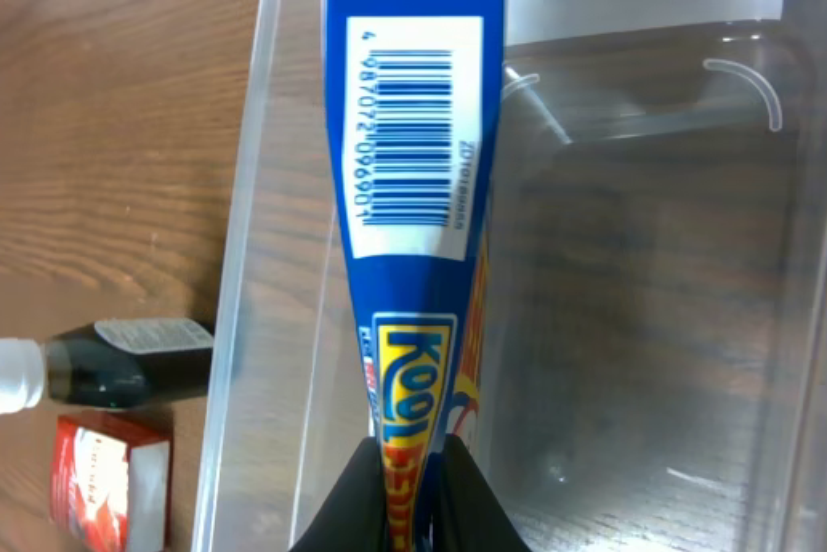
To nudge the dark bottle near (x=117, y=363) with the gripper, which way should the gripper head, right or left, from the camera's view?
left

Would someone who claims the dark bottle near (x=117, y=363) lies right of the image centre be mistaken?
yes

